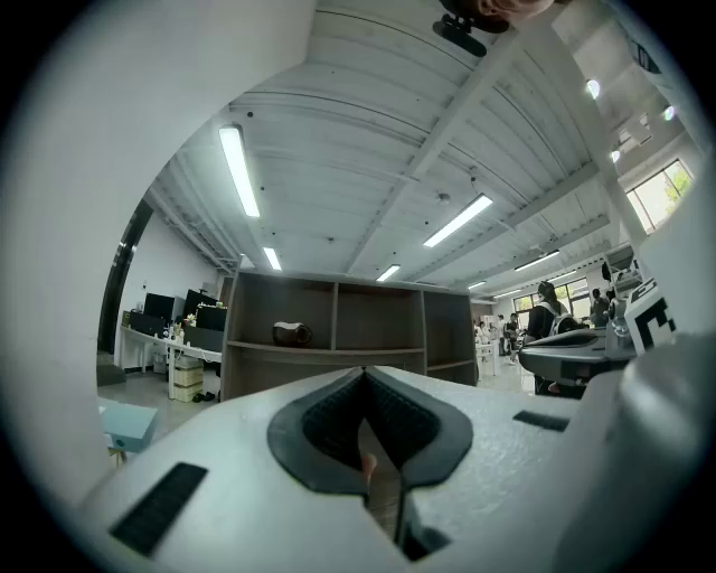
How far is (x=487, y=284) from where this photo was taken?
441.5cm

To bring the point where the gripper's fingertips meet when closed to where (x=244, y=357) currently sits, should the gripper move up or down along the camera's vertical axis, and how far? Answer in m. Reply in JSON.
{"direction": "down", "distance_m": 0.198}

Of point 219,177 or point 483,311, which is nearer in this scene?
point 219,177

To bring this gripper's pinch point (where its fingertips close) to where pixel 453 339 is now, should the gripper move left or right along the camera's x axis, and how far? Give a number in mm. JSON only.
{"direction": "right", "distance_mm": 427}

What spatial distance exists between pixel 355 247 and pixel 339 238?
17.76 inches

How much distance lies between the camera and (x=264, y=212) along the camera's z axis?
243.6cm

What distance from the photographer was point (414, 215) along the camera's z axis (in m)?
2.517

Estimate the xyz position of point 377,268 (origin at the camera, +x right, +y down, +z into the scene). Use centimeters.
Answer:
(46.7, -43.1, 438.3)

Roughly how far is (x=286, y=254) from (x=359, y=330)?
3.716 m

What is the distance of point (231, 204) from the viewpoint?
2.174 m

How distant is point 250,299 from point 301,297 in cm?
18.6

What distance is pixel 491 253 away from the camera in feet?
10.781

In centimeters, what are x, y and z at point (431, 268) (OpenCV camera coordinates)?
(187.2, -43.1, 421.8)

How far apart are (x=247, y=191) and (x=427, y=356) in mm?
2172

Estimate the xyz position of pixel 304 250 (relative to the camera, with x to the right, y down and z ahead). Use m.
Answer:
(-1.221, -0.766, 3.620)

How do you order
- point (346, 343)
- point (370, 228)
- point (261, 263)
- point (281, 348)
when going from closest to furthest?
point (281, 348) → point (346, 343) → point (370, 228) → point (261, 263)

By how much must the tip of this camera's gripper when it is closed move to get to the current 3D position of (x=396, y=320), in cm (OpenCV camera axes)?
(14.4, 9.6, 56.8)

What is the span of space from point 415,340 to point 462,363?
21.9cm

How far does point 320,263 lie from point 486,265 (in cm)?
435.8

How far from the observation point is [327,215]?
8.500 ft

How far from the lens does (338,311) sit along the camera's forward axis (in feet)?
2.066

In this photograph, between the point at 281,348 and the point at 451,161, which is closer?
the point at 281,348

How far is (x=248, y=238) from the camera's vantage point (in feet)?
10.203

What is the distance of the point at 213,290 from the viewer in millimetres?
3617

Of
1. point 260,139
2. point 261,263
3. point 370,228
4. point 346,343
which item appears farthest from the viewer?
point 261,263

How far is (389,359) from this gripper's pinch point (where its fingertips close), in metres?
0.566

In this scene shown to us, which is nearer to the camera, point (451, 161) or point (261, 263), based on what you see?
point (451, 161)
